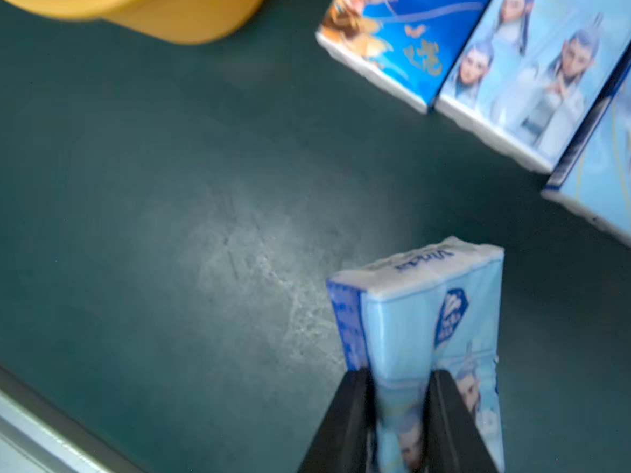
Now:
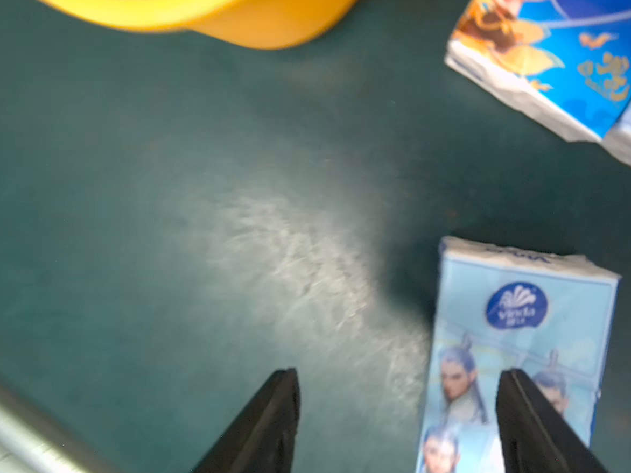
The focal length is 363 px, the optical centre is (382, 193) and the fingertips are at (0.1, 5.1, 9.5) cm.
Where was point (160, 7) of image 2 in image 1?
[85, 1]
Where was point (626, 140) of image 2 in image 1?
[447, 106]
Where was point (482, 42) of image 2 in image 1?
[336, 33]
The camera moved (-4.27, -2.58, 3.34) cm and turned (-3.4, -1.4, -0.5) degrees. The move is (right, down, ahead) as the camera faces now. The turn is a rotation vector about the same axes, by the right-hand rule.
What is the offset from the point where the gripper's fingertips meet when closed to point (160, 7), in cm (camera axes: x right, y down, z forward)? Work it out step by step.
Same point in image 1: (85, 1)
Lens distortion: small
Corrected for the turn = (85, 1) rotated by (3.4, 1.4, 0.5) degrees = (92, -26)
Parallax in x = 92 − 160 = -68 px
Pixels from centre = 92 − 382 = -290 px
Depth = (focal length × move right − pixels from centre × move ahead) / parallax = (363 × (-4.27) − (-290) × 3.34) / (-68) = (-1550.01 − (-968.6)) / (-68) = -581.41 / (-68) = 8.6 cm
Right of the camera ≈ -5.2 cm
Down from the camera ≈ -4.1 cm
From the fingertips = (right, down, depth) − fingertips = (-5.2, -4.1, 8.6) − (0.1, 5.1, 9.5) = (-5.3, -9.2, -0.9) cm
Is that point where the fingertips would close? no
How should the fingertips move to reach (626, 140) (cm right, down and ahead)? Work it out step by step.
Same point in image 1: (447, 106)
Lens distortion: small
Corrected for the turn = (447, 106) rotated by (3.4, 1.4, 0.5) degrees = (458, 83)
Parallax in x = 458 − 626 = -168 px
Pixels from centre = 458 − 382 = 76 px
Depth = (focal length × move right − pixels from centre × move ahead) / parallax = (363 × (-4.27) − 76 × 3.34) / (-168) = (-1550.01 − 253.84) / (-168) = -1803.85 / (-168) = 10.7 cm
Right of the camera ≈ 7.2 cm
Down from the camera ≈ -1.4 cm
From the fingertips = (right, down, depth) − fingertips = (7.2, -1.4, 10.7) − (0.1, 5.1, 9.5) = (7.1, -6.5, 1.2) cm
Is that point where the fingertips would close? no
